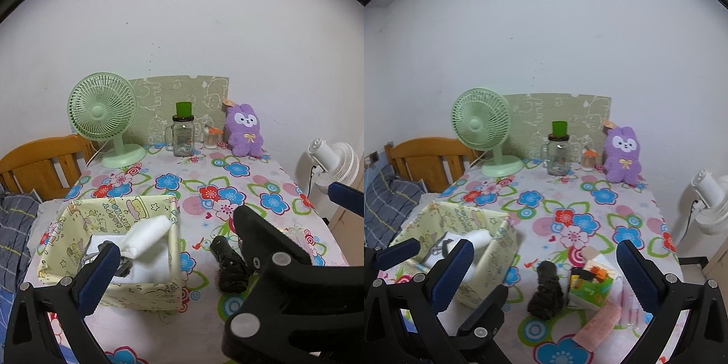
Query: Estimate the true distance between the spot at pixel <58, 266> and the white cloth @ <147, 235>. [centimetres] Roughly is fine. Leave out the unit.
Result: 16
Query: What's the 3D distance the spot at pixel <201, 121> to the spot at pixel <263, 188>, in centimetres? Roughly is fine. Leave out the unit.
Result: 39
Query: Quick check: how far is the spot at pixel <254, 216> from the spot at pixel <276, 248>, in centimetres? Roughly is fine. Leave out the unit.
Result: 2
